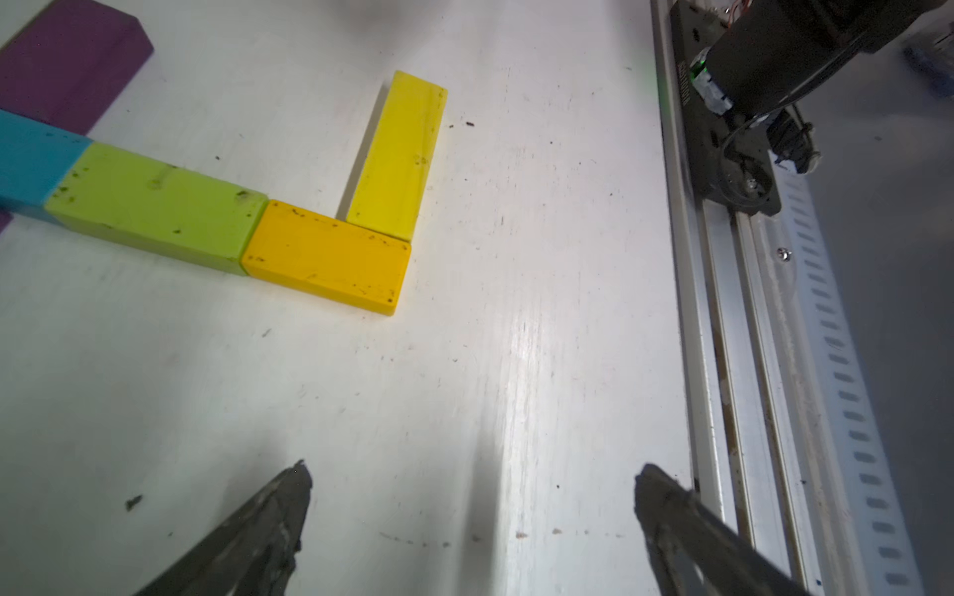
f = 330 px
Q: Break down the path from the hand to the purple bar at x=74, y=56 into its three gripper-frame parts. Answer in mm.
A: 158 to the left, 107 up and 96 forward
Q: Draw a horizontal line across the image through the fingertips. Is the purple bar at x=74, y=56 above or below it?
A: above
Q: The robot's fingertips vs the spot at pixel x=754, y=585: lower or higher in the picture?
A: higher
